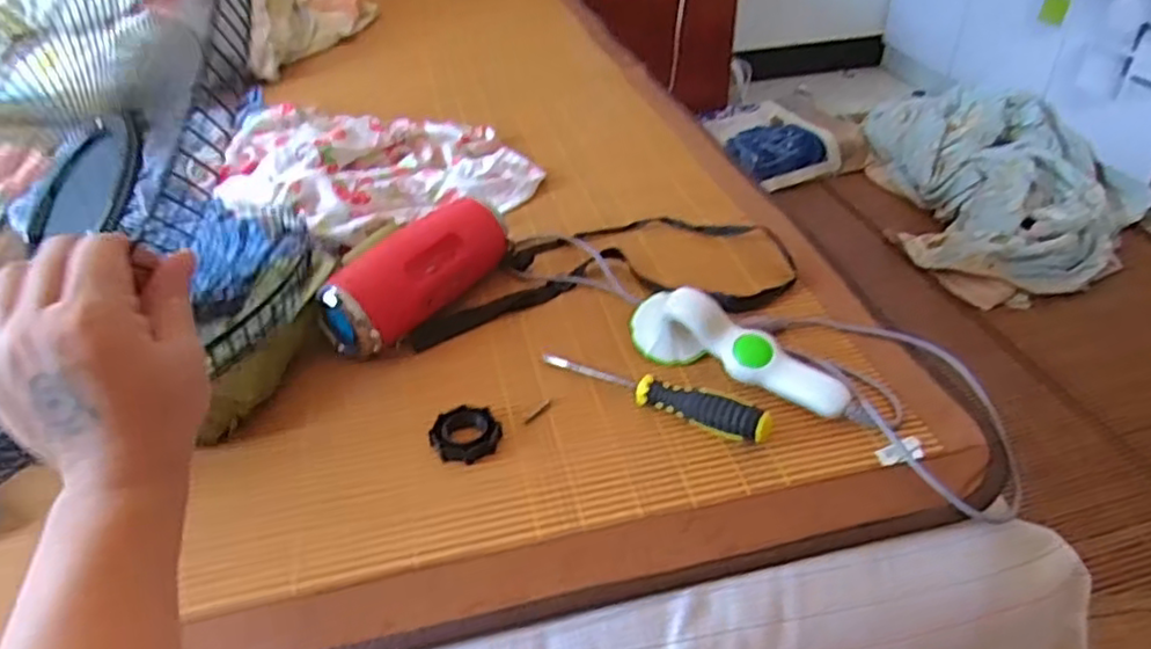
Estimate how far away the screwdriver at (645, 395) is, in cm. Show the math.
Edge pixels: (542, 355), (769, 431)
Actual size across the view ≈ 19.2 cm
Size in pixels = sqrt((769 - 542)^2 + (431 - 355)^2) = 239 px
Focal length ≈ 750 px
Distance from the camera = focal length * actual size / size in pixels = 750 * 19.2 / 239 = 60.3 cm
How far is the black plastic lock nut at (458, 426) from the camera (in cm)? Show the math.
Edge pixels: (427, 434), (503, 434)
Actual size across the view ≈ 5.9 cm
Size in pixels = 503 - 427 = 76 px
Distance from the camera = focal length * actual size / size in pixels = 750 * 5.9 / 76 = 58.2 cm
